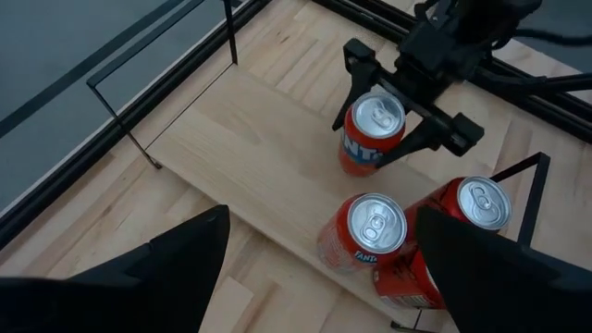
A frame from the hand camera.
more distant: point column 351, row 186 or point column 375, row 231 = point column 351, row 186
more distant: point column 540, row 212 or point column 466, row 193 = point column 540, row 212
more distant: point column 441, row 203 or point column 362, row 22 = point column 362, row 22
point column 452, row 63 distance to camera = 0.291 m
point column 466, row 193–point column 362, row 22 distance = 0.467 m
